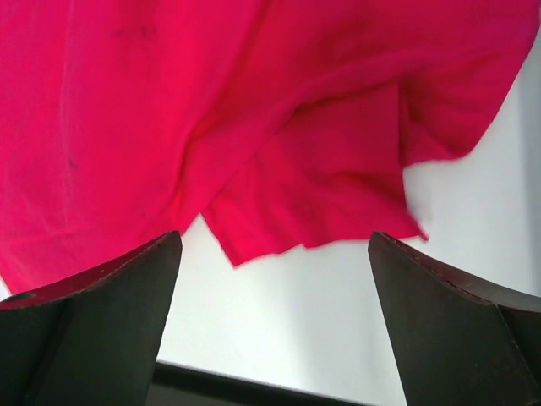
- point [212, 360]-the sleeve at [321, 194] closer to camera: The sleeve at [321, 194].
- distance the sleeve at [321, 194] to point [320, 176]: 0.016 m.
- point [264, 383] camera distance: 0.360 m.
